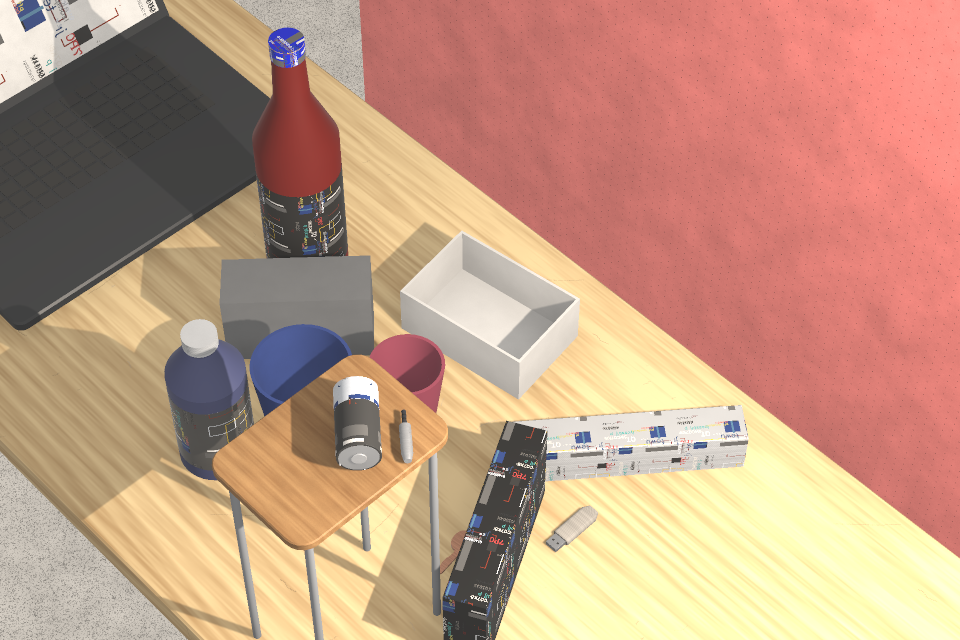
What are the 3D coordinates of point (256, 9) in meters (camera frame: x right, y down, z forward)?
(-0.355, -0.494, 3.241)

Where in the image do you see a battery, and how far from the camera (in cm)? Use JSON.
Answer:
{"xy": [357, 423], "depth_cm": 145.3}

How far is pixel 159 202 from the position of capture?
1.954 metres

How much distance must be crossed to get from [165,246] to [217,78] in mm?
216

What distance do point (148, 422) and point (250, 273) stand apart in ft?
0.525

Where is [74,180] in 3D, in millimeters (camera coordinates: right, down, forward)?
(-392, -135, 1970)

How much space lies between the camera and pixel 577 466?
1755 millimetres

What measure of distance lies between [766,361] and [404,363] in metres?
0.608

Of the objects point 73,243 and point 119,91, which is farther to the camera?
point 119,91

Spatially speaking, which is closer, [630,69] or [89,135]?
[89,135]

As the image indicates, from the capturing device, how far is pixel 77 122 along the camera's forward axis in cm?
201.9

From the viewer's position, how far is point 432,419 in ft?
4.908

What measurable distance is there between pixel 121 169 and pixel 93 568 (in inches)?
30.77

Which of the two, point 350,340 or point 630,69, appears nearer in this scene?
point 350,340

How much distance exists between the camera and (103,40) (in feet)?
6.817

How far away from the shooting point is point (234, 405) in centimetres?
170.1

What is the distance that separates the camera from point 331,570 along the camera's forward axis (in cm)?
171.2

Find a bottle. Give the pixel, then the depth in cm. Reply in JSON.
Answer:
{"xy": [298, 161], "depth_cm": 174.2}

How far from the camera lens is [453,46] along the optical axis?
2380 millimetres
